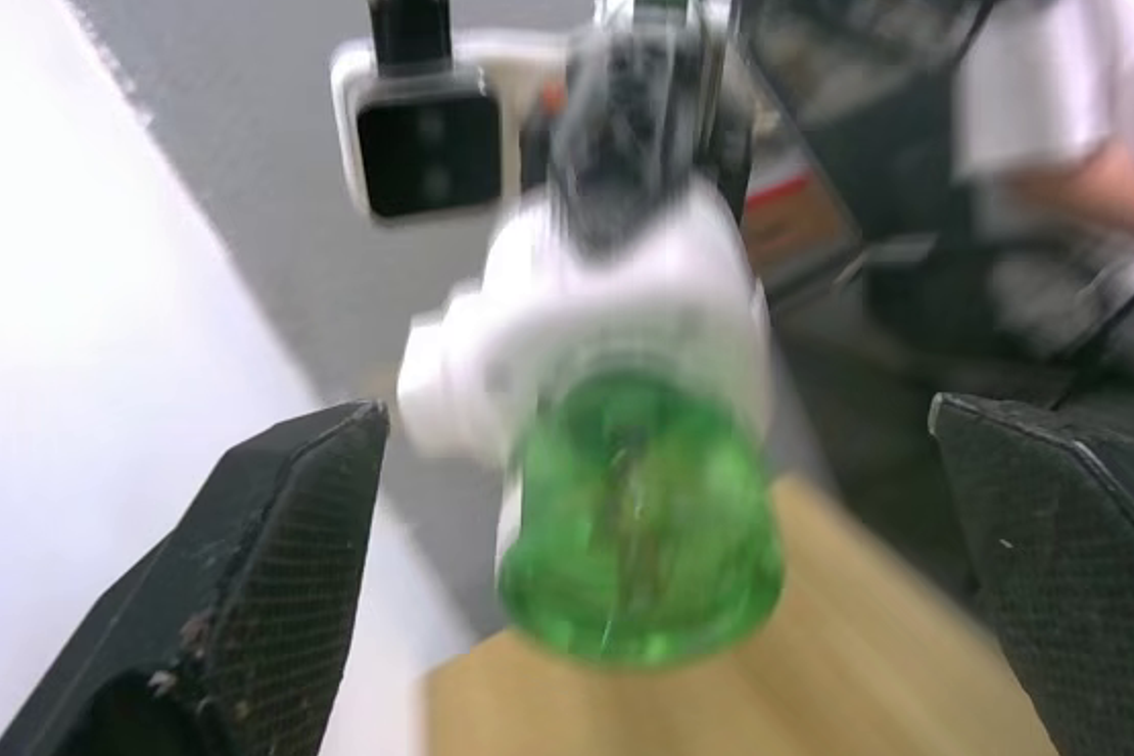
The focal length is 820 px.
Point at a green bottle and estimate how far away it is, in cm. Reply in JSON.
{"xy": [644, 558], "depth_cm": 11.8}
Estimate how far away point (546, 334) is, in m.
0.13
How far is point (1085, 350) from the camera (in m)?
0.92
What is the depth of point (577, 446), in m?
0.12
